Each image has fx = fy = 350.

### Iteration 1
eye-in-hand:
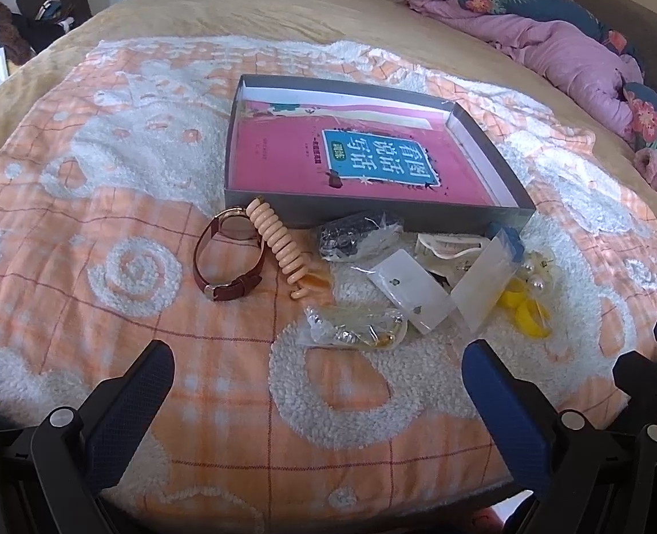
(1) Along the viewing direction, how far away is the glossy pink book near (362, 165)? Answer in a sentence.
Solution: The glossy pink book near (362, 165) sits 0.357 m from the camera.

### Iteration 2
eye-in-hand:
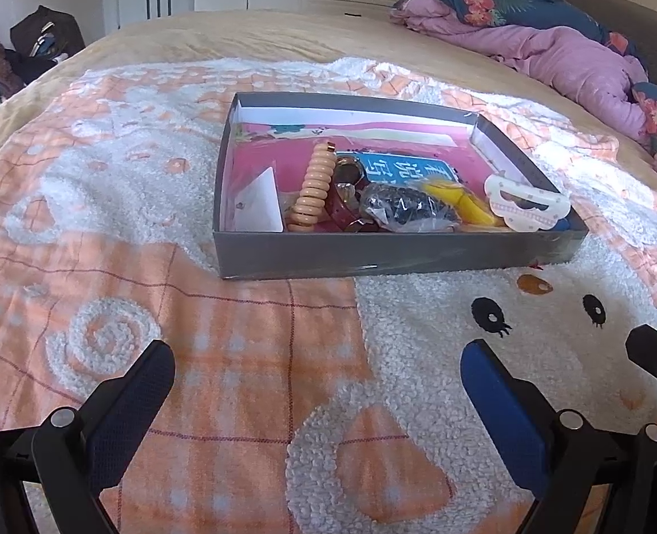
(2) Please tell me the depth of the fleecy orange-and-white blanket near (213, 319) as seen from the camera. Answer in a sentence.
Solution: Seen from the camera, the fleecy orange-and-white blanket near (213, 319) lies at a depth of 0.186 m.
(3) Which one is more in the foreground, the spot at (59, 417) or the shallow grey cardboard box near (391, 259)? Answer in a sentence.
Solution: Out of the spot at (59, 417) and the shallow grey cardboard box near (391, 259), closest to the camera is the spot at (59, 417).
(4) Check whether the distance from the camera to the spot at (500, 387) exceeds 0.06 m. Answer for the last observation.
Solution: Yes
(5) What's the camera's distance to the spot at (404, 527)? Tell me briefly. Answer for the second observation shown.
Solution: The spot at (404, 527) sits 0.126 m from the camera.
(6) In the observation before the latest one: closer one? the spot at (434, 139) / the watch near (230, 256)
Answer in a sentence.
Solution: Comparing the spot at (434, 139) with the watch near (230, 256), the nearer to the camera is the watch near (230, 256).
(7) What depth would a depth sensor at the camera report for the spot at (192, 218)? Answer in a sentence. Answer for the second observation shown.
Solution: Relative to the camera, the spot at (192, 218) sits at a depth of 0.250 m.
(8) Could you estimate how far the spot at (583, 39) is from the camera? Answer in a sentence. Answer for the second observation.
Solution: The estimated depth of the spot at (583, 39) from the camera is 0.783 m.
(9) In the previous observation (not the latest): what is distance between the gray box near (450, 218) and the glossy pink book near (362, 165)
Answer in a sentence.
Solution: As the crow flies, the gray box near (450, 218) to the glossy pink book near (362, 165) is 0.110 m.
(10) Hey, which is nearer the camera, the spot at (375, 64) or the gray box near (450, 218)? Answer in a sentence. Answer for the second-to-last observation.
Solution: Of the gray box near (450, 218) and the spot at (375, 64), the one nearer the lens is the gray box near (450, 218).
